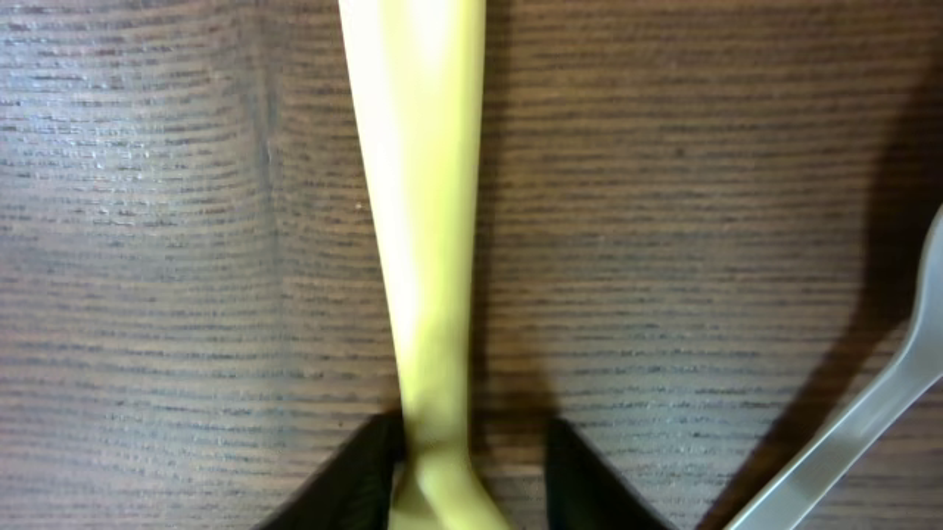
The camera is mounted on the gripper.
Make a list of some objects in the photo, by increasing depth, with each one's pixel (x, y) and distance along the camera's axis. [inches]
yellow plastic utensil handle: [416, 66], 2.8 in
white plastic spoon: [918, 364], 3.4 in

